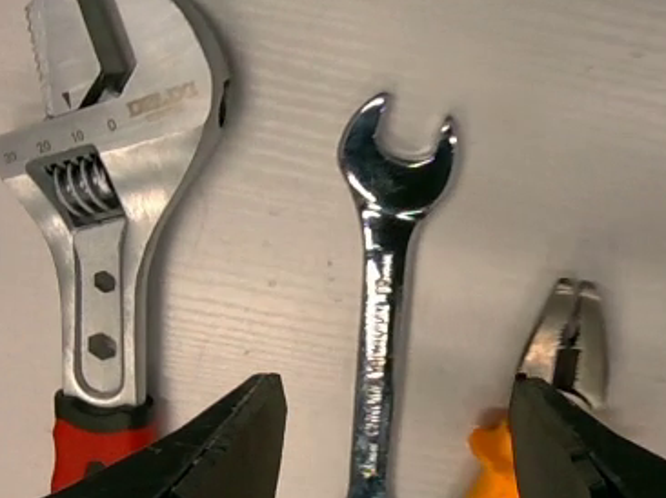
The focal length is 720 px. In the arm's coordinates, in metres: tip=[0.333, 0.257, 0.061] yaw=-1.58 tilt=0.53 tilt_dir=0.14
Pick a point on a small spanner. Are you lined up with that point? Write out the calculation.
Small spanner: pixel (383, 342)
Spot straight below the gripper: (415, 298)
Gap right in the picture ≈ -0.010 m
Gap up in the picture ≈ -0.013 m
Picture right, in the arm's axes = (cos(yaw), sin(yaw)) = (cos(-1.58), sin(-1.58)) = (-0.009, -1.000)
Picture up, in the arm's axes = (-sin(yaw), cos(yaw)) = (1.000, -0.009)
Move = gap right × picture right + gap up × picture up = -0.010 × (-0.009, -1.000) + (-0.013) × (1.000, -0.009) = (-0.013, 0.010) m
Goal = tip + move = (0.333, 0.257) + (-0.013, 0.010) = (0.320, 0.267) m
Distance to move = √((-0.013)² + 0.010²) = 0.016 m
Lined up (within 0.02 m)? 0.016 < 0.02, so yes
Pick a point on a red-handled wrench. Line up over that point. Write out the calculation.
Red-handled wrench: pixel (110, 166)
Spot straight below the gripper: (415, 298)
Gap right in the picture ≈ -0.077 m
Gap up in the picture ≈ 0.040 m
Picture right, in the arm's axes = (cos(yaw), sin(yaw)) = (cos(-1.58), sin(-1.58)) = (-0.009, -1.000)
Picture up, in the arm's axes = (-sin(yaw), cos(yaw)) = (1.000, -0.009)
Move = gap right × picture right + gap up × picture up = -0.077 × (-0.009, -1.000) + 0.040 × (1.000, -0.009) = (0.041, 0.077) m
Goal = tip + move = (0.333, 0.257) + (0.041, 0.077) = (0.374, 0.334) m
Distance to move = √(0.041² + 0.077²) = 0.087 m
Lined up to begin with (within 0.02 m)? 0.087 ≥ 0.02, so no
